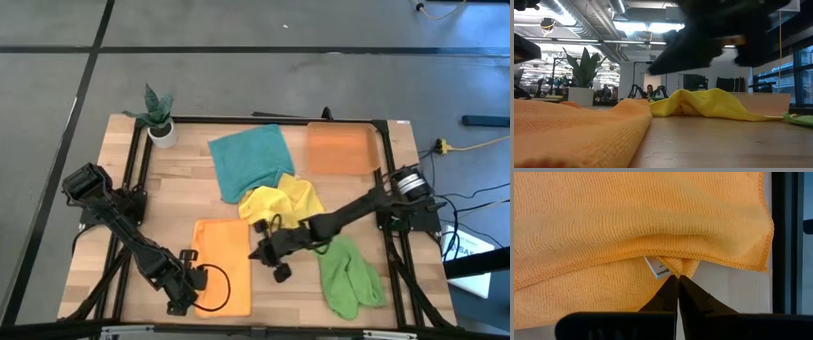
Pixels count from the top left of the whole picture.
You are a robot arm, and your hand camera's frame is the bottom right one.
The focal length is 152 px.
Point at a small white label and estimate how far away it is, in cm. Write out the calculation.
Pixel: (656, 267)
Edge pixels: (651, 256), (664, 277)
Size in the image = √((664 - 651)² + (277 - 256)²) = 25 px
Actual size ≈ 1.8 cm
Distance = focal length · actual size / size in the image = 152 · 1.8 / 25 = 10.9 cm
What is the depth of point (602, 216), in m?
0.099
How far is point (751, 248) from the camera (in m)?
0.123
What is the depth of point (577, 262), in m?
0.105
